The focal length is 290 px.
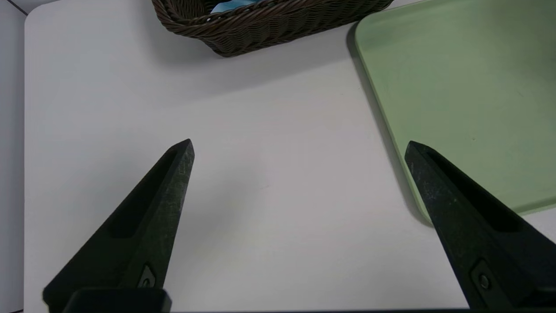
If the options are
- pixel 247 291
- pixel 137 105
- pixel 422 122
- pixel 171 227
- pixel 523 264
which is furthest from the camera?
pixel 137 105

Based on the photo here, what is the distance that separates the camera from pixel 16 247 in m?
0.321

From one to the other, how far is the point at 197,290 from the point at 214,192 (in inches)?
4.02

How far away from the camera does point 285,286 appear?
0.284m

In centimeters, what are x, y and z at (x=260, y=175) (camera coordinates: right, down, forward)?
(-1.9, 2.1, 32.0)

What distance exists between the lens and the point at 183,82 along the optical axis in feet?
1.188

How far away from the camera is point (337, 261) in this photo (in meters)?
0.287

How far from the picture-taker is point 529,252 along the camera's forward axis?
0.217ft

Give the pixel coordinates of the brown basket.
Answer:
(261,24)

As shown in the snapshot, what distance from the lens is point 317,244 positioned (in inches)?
11.56

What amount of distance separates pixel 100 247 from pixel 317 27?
34.9 centimetres

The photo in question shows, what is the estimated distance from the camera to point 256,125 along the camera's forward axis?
33.7 centimetres

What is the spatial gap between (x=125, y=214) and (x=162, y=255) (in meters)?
0.017

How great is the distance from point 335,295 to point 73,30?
0.483m

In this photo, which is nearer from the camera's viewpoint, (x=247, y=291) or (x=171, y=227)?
(x=171, y=227)

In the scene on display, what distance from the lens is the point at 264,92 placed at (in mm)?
349

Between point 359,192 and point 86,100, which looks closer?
point 359,192

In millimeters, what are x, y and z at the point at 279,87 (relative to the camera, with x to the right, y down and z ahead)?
(3, -84, 349)
